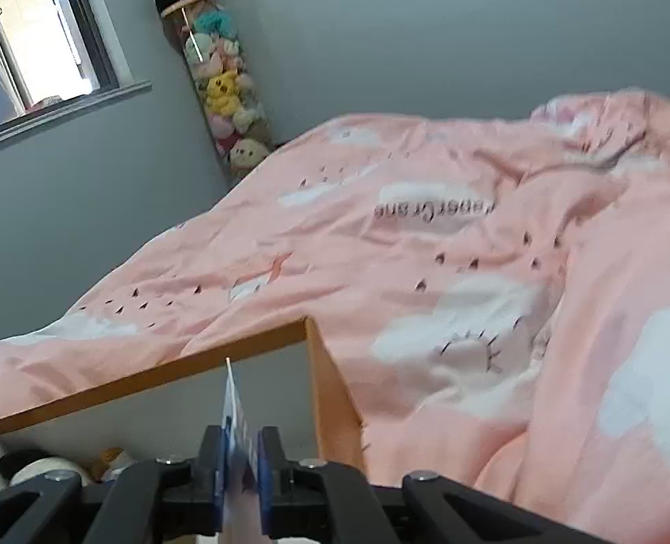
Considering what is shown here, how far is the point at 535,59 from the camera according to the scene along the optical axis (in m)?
1.611

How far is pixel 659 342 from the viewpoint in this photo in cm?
22.4

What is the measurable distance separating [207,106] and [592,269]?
2.059 metres

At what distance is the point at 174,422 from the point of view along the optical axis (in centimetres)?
34.4

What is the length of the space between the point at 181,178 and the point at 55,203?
642 mm

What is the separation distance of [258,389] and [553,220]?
0.404 metres

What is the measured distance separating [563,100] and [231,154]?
1526 mm

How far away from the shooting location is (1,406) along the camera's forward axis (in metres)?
0.391

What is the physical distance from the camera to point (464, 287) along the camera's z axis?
1.444 feet

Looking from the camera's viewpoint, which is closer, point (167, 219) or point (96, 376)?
point (96, 376)

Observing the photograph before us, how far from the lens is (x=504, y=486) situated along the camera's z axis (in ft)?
0.942

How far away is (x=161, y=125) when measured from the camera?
78.40 inches

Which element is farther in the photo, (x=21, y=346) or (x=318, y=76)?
(x=318, y=76)

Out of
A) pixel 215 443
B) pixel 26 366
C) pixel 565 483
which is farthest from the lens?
pixel 26 366

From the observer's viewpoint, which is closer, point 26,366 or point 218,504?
point 218,504

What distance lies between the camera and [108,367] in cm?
47.7

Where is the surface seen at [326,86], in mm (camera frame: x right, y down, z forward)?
(-16, -776, 2031)

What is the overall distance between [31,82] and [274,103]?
4.151 ft

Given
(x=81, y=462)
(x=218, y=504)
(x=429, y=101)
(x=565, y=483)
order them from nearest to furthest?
1. (x=218, y=504)
2. (x=565, y=483)
3. (x=81, y=462)
4. (x=429, y=101)

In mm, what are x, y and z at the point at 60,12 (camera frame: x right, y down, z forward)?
(-1147, -1198, 1801)

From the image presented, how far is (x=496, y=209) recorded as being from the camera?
618mm

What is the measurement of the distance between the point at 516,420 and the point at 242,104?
2.054 metres

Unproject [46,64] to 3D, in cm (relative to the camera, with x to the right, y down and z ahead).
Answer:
(-143.5, -112.6, 217.0)
